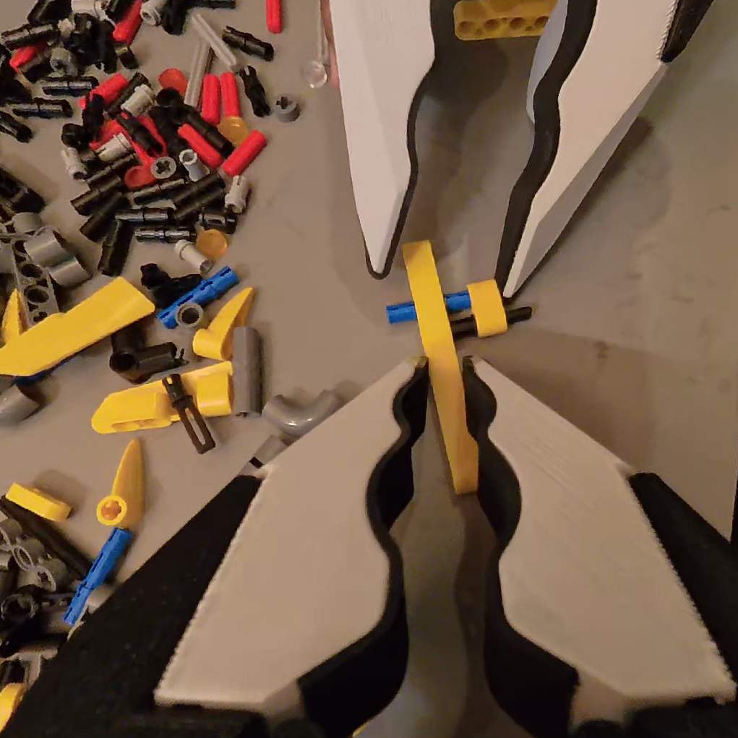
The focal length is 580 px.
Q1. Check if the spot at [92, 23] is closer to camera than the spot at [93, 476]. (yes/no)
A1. no

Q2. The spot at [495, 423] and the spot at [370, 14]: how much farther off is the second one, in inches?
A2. 0.8 in

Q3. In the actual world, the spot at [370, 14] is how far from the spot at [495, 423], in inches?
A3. 3.4 in

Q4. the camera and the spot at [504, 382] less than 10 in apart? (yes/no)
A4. yes

